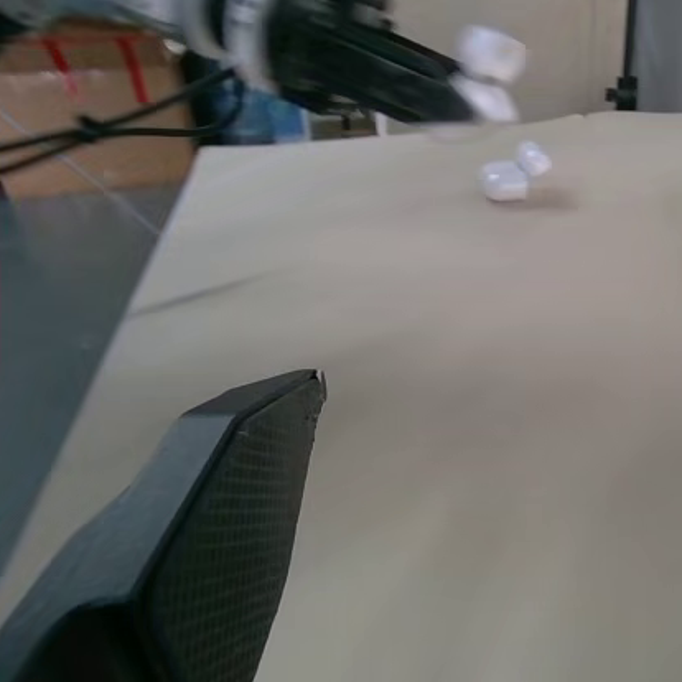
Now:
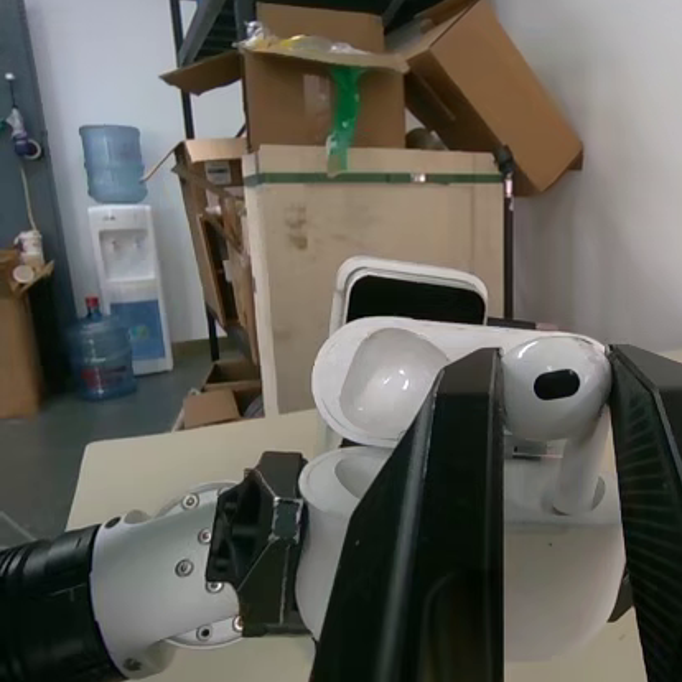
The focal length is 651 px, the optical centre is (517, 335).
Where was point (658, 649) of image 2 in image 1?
on the gripper
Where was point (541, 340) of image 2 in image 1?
moved
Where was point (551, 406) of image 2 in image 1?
moved
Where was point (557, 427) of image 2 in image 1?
moved
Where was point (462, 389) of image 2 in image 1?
on the gripper
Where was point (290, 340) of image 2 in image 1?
hidden
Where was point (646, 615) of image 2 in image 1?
on the gripper
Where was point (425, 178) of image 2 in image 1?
out of view
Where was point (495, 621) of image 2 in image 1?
on the gripper
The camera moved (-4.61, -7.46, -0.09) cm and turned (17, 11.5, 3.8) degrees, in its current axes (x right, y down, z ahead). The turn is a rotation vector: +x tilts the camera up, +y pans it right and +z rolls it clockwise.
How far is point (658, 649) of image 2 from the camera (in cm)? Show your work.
Match in image 1: it moves with the camera, so can't triangulate
Depth: about 6.8 cm
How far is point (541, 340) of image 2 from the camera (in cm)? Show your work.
Match in image 1: it moved, so can't triangulate
Depth: about 9.8 cm
